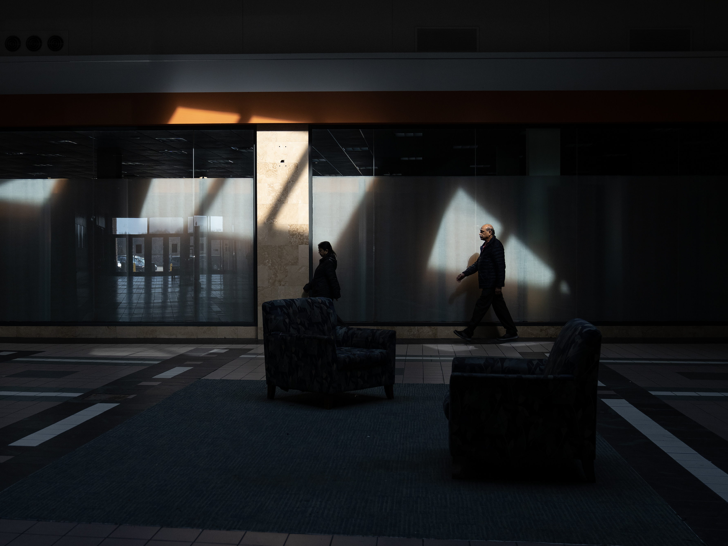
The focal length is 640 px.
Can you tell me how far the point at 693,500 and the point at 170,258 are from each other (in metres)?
8.64

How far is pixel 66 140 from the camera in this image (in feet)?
33.9

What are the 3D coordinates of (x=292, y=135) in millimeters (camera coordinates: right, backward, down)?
(-1116, -9958, -2139)

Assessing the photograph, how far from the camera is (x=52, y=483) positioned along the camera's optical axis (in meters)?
3.73

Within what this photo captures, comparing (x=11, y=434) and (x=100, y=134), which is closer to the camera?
(x=11, y=434)

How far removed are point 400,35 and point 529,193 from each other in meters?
3.23

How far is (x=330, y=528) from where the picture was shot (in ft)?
10.2

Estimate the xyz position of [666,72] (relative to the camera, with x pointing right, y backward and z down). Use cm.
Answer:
(460, -973, -305)

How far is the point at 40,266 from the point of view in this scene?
34.5ft

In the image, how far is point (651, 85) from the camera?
974 cm

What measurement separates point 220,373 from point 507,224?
17.3 ft

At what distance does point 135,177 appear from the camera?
10382 millimetres

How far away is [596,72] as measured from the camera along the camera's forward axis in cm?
976

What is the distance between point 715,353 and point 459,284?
3731 millimetres

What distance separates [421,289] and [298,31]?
14.9 ft

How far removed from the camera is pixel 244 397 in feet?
20.0

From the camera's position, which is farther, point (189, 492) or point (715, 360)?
point (715, 360)

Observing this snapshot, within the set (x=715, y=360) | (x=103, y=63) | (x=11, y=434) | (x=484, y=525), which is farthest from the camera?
(x=103, y=63)

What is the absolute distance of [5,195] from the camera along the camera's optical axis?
414 inches

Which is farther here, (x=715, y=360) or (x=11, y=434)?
(x=715, y=360)

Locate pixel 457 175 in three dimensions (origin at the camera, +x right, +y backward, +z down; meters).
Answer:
(1.49, -10.24, -1.55)

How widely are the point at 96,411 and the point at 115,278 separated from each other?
5.34 m

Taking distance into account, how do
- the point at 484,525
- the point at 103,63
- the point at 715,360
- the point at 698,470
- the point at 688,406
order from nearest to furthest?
the point at 484,525, the point at 698,470, the point at 688,406, the point at 715,360, the point at 103,63
